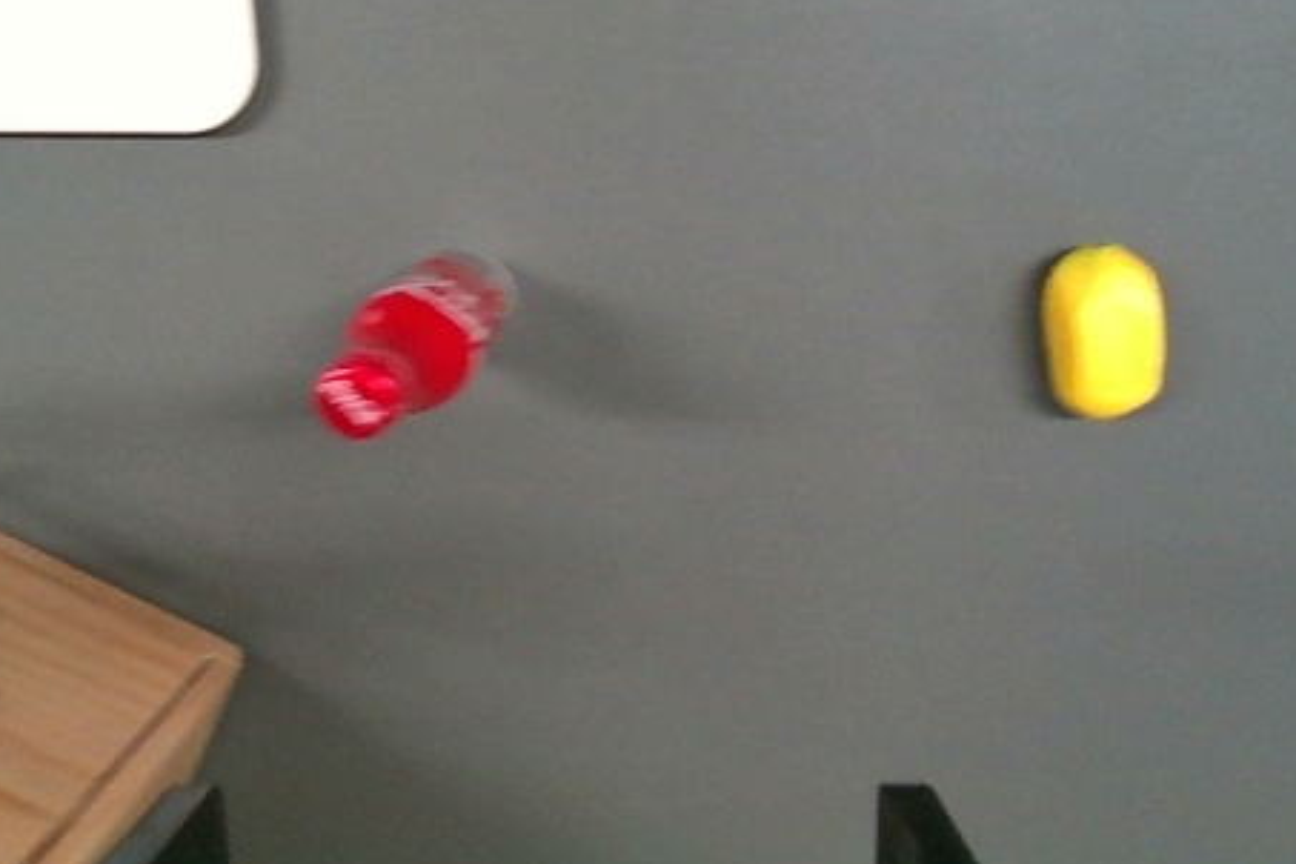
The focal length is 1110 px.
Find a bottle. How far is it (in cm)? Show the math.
Pixel: (419, 339)
Edges: (369, 299), (458, 388)
Apparent size = sqrt((458 - 369)^2 + (388 - 299)^2) = 126 px
Real size: about 4.9 cm
Depth = focal length * real size / apparent size = 1110 * 4.9 / 126 = 43.2 cm
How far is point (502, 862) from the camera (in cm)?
64.0
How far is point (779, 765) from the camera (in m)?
0.61
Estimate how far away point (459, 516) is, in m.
0.58
